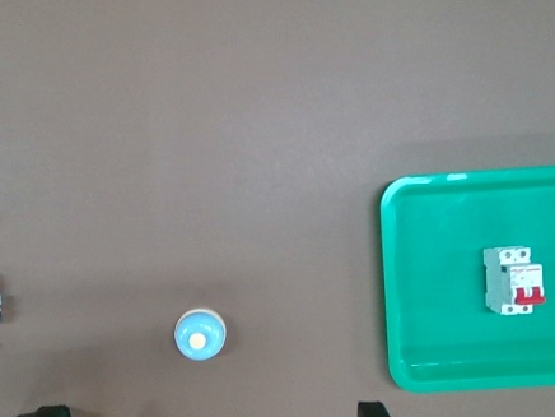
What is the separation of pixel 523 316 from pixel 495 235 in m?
0.110

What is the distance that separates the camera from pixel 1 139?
0.605m

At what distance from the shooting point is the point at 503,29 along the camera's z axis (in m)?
0.629

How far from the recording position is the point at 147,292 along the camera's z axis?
61.5 cm

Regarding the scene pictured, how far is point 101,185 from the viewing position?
61.1 centimetres

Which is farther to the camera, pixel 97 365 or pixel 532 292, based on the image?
pixel 97 365

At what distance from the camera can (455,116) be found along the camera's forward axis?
62.8cm

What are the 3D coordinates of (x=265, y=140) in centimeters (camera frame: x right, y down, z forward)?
(-1.6, -8.3, 61.9)

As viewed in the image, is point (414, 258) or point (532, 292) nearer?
point (532, 292)

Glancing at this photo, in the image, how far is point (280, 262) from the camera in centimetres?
62.1

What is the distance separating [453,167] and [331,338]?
262mm

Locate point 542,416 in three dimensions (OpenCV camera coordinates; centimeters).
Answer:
(34.0, 26.7, 63.7)

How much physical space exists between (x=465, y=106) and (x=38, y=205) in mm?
548

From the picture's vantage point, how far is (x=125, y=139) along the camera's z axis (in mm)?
611

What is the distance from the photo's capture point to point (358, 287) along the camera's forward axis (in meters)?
0.626

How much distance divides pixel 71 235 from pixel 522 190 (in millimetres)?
568

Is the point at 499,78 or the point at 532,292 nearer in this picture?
the point at 532,292

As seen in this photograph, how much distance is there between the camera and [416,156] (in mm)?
627

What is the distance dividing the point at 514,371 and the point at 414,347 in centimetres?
12.3

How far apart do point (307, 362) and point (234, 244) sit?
178 millimetres

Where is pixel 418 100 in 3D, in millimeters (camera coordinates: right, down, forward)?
(172, -133, 626)
